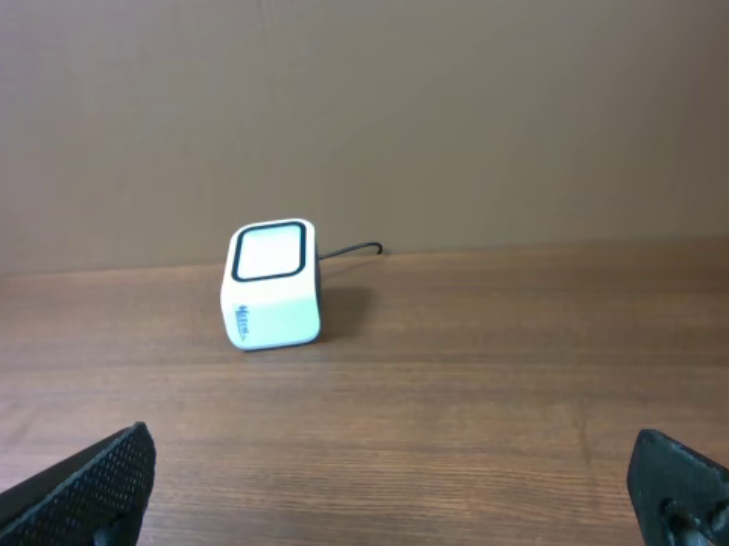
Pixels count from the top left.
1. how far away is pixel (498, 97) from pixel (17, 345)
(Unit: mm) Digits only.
591
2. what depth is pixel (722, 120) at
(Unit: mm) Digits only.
500
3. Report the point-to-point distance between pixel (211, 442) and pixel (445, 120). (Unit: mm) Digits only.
405
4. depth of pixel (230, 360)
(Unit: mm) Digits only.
468
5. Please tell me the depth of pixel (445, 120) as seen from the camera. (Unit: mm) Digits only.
553
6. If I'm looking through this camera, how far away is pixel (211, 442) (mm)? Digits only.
373
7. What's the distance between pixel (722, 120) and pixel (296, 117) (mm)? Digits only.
468
